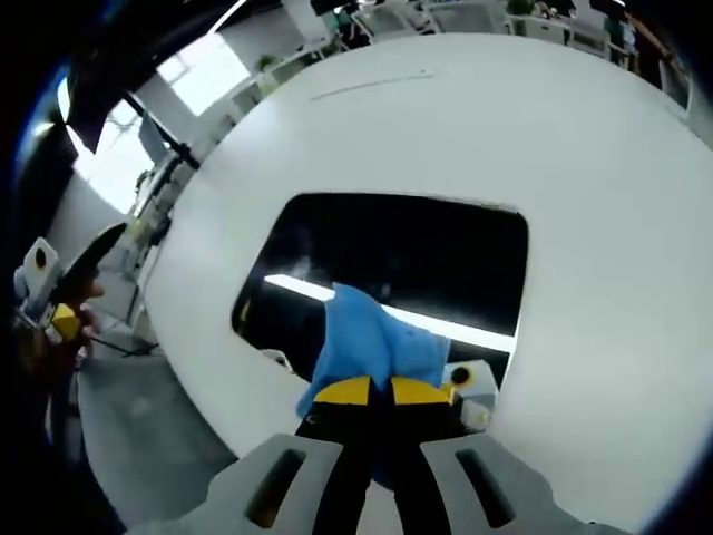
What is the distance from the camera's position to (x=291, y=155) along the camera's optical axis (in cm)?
30.1

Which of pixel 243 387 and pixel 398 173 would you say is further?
pixel 398 173

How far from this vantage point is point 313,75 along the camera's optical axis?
605 millimetres

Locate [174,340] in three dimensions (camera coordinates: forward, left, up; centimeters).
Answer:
(23.7, 27.5, -9.5)

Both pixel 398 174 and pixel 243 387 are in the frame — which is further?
pixel 398 174

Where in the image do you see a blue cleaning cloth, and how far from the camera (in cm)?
(368, 347), 11.3 cm

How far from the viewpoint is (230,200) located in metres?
0.322

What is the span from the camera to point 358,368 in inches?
4.30

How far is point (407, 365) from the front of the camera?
4.07 inches

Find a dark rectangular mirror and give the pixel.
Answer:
[390, 268]

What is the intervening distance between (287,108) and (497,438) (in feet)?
2.234

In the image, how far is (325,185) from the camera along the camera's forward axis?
23.3cm

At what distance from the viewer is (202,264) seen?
27.4cm

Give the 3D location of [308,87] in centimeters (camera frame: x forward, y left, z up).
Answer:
(51.3, 17.9, 54.4)

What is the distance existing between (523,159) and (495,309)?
14.4 centimetres

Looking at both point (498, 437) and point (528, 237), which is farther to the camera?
point (528, 237)

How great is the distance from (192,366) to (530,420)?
1.048ft

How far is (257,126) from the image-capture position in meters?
0.487
